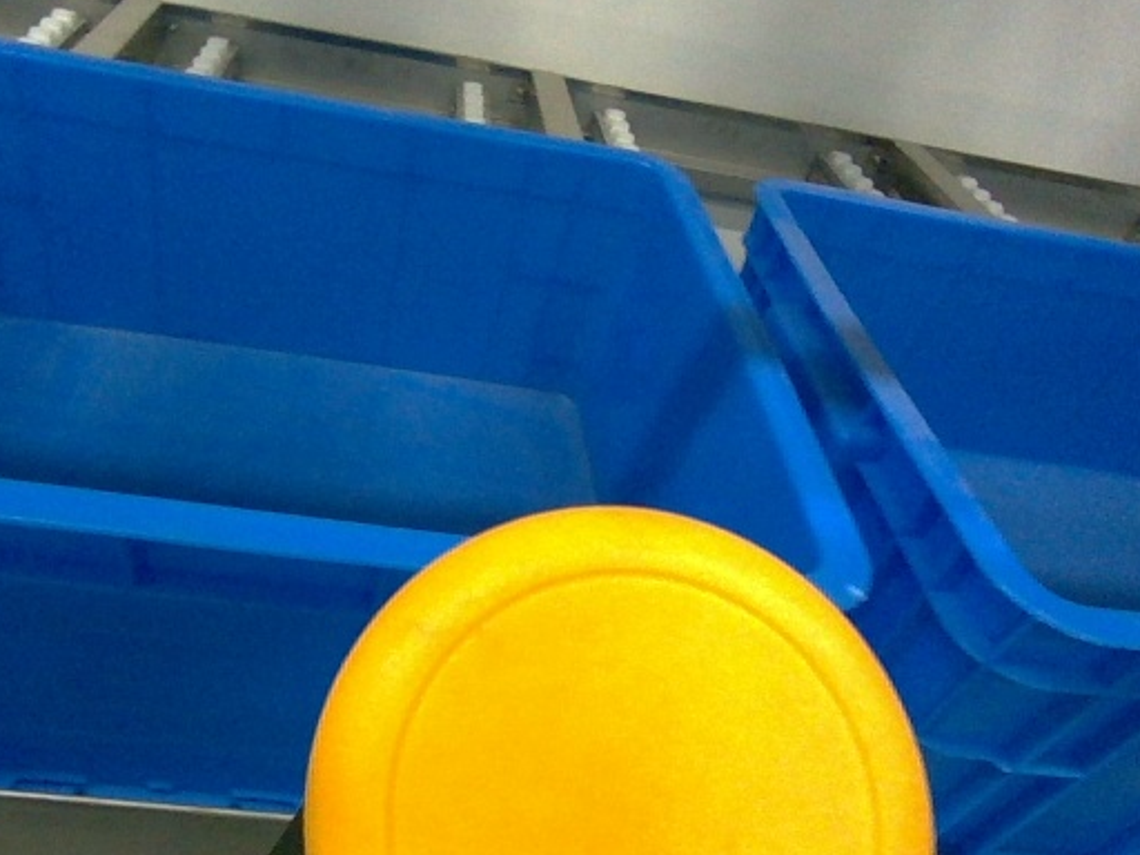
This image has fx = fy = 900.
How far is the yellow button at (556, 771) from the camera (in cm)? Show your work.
Physical span ≈ 4.5 cm
Edges: (308, 771), (925, 771)
Span in pixels = 925 - 308 = 617 px
Depth = focal length * physical span / span in pixels = 900 * 4.5 / 617 = 6.6 cm
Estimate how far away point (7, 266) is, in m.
0.523
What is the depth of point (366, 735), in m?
0.064
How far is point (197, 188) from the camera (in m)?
0.489
